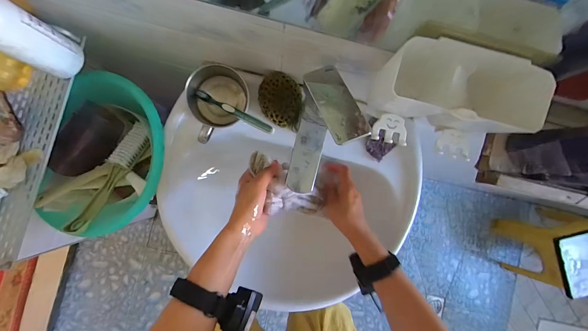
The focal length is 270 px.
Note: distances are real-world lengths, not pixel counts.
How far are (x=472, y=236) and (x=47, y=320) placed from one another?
1.920 metres

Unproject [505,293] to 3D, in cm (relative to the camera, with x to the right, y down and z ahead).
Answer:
(101.9, 61.7, 130.5)

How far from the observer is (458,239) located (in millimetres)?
1329

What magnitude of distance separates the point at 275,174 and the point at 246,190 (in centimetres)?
5.5

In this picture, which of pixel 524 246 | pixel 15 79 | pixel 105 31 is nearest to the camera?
pixel 15 79

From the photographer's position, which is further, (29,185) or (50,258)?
(50,258)

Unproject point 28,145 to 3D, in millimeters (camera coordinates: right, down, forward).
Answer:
(-432, -32, 440)

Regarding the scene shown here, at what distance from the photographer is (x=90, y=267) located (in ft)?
3.786

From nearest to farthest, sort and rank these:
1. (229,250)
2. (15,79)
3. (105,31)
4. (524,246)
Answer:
(229,250), (15,79), (105,31), (524,246)

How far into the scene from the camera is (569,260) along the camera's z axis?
1.088 metres

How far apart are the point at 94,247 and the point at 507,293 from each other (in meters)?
1.911

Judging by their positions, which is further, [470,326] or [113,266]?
[470,326]

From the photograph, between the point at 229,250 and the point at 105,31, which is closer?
the point at 229,250

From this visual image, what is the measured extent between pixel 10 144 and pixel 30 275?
1.031 metres

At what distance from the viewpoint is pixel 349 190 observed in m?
0.465

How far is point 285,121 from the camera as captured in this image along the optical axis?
0.486 m

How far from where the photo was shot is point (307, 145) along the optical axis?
1.301 feet

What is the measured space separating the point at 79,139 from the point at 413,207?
2.066ft

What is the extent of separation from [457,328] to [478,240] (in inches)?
17.16

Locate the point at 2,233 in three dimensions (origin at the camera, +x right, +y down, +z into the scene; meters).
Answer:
(-0.465, 0.109, 0.431)

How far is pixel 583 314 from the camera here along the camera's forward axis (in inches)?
51.74

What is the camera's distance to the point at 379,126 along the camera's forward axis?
34.8cm

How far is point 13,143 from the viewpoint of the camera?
42.9 cm
